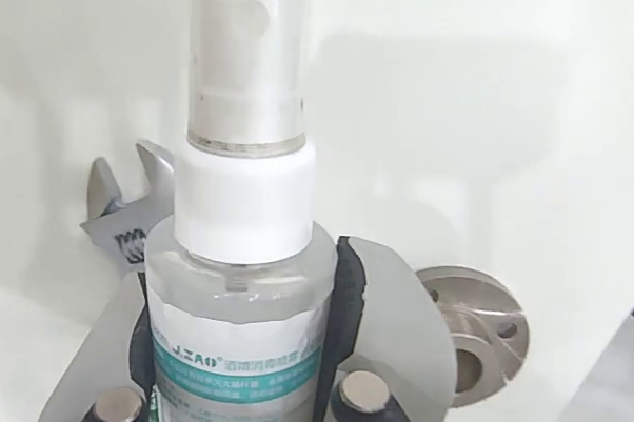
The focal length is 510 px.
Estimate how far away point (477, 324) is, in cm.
16.8
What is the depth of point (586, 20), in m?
0.130
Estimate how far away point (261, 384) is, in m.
0.100
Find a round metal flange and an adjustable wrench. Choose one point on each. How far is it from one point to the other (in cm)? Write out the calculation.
Round metal flange: at (480, 342), depth ≈ 16.8 cm
Adjustable wrench: at (127, 201), depth ≈ 18.3 cm
Gap across the image ≈ 13.1 cm
Depth gap = 18.3 − 16.8 = 1.5 cm
Distance = √(gap across the image² + depth gap²) = √(13.1² + 1.5²) = 13.2 cm
